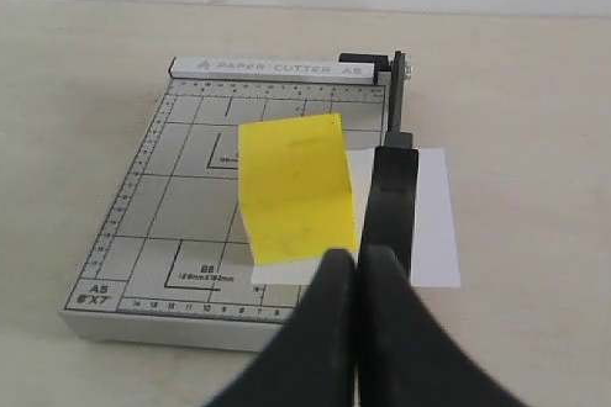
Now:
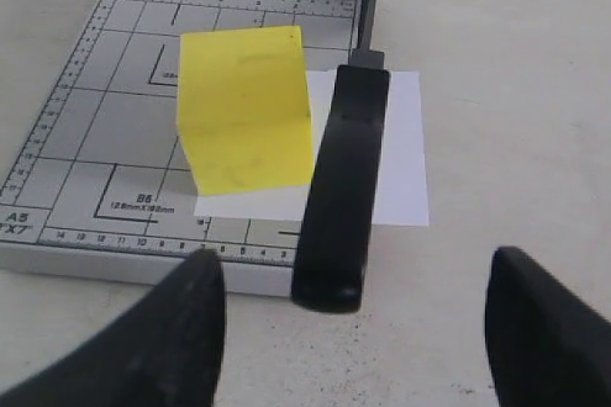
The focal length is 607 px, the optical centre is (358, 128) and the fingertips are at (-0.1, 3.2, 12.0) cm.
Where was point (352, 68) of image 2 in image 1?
[387, 148]
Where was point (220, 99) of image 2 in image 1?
[275, 178]
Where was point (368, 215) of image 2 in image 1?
[407, 276]
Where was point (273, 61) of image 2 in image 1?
[318, 143]
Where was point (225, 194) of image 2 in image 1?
[277, 263]
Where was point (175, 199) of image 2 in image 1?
[234, 269]
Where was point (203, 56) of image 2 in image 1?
[259, 142]
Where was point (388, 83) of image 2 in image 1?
[417, 160]
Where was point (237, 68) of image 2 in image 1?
[288, 151]
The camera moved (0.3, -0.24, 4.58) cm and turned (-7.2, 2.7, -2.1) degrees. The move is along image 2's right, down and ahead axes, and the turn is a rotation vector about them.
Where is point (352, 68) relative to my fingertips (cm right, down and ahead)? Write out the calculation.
In image 1: (387, 148)
Lens distortion: small
Corrected for the turn = (387, 148) rotated by (7.2, -2.7, 2.1) degrees = (359, 72)
Shift in x = 359 - 352 = 7 px, too small to triangulate
Depth by eye ≈ 22.4 cm
Right of the camera = (x - centre x) · depth / focal length = (352 - 358) · 22.4 / 607 = -0.2 cm
Down from the camera = (y - centre y) · depth / focal length = (68 - 128) · 22.4 / 607 = -2.2 cm
Offset = (right, down, depth) - fingertips = (-0.2, -2.2, 22.4) - (-0.1, 3.2, 12.0) = (-0.1, -5.4, 10.4) cm
Between the fingers? no
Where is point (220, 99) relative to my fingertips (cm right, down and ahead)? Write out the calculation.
In image 1: (275, 178)
Lens distortion: small
Corrected for the turn = (275, 178) rotated by (7.2, -2.7, 2.1) degrees = (245, 98)
Shift in x = 245 - 220 = 25 px
Pixels from centre = 245 - 358 = -113 px
Depth = (focal length · move right - pixels from centre · move ahead) / shift = (607 · 0.3 - (-113) · 4.58) / 25 = (182.1 - (-517.54)) / 25 = 699.64 / 25 = 28.0 cm
Right of the camera = (x - centre x) · depth / focal length = (220 - 358) · 28.0 / 607 = -6.4 cm
Down from the camera = (y - centre y) · depth / focal length = (99 - 128) · 28.0 / 607 = -1.3 cm
Offset = (right, down, depth) - fingertips = (-6.4, -1.3, 28.0) - (-0.1, 3.2, 12.0) = (-6.3, -4.5, 16.0) cm
Between the fingers? no
